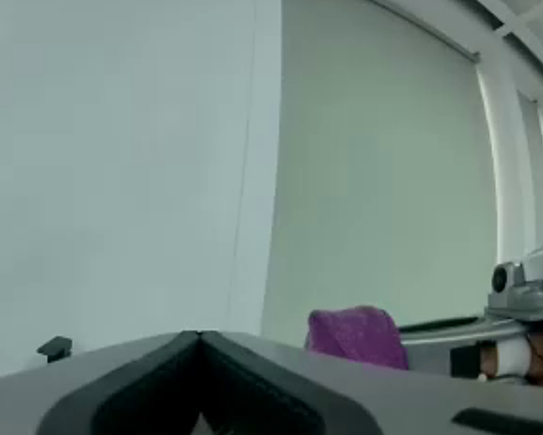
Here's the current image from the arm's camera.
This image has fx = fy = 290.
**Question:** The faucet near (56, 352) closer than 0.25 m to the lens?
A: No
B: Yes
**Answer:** A

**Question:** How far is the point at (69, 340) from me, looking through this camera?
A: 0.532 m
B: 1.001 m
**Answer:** A

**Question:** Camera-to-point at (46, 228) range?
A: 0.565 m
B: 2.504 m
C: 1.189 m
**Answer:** A

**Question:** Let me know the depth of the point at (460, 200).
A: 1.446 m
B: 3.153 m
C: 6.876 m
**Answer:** A

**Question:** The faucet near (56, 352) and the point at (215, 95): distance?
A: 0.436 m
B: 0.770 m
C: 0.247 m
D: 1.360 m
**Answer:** B

